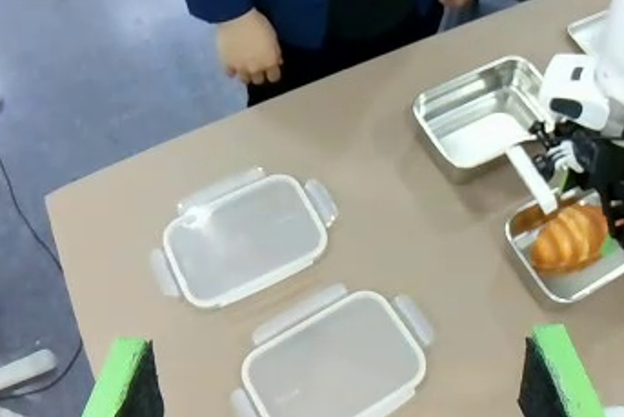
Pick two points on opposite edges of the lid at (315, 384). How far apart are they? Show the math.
Physical span ≈ 19.4 cm
Edge pixels: (259, 416), (409, 331)
Span in the image = √((409 - 259)² + (416 - 331)²) = 172 px
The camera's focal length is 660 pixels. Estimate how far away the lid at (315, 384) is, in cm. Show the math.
Depth = focal length × physical span / span in the image = 660 × 19.4 / 172 = 74.4 cm
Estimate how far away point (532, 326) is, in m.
0.730
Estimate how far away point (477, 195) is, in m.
0.823
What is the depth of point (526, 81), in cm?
87.7
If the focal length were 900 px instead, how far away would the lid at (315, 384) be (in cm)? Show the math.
Depth = focal length × physical span / span in the image = 900 × 19.4 / 172 = 101.5 cm
